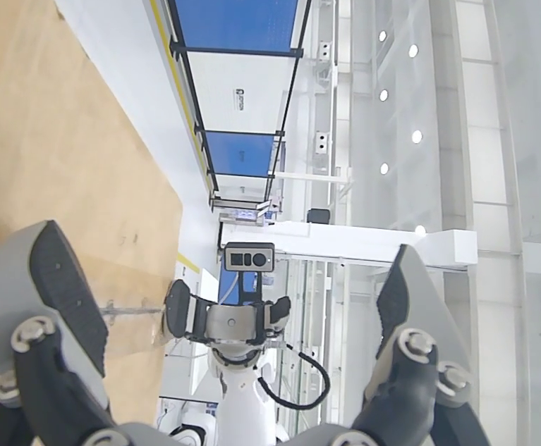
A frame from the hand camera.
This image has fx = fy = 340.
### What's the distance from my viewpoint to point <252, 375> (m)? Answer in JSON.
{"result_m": 0.43}

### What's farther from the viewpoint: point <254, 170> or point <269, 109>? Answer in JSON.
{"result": "point <254, 170>"}

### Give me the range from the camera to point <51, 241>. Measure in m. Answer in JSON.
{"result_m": 0.09}

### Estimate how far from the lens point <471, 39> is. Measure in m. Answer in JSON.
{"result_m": 6.62}

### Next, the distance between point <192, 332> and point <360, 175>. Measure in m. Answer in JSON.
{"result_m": 8.65}

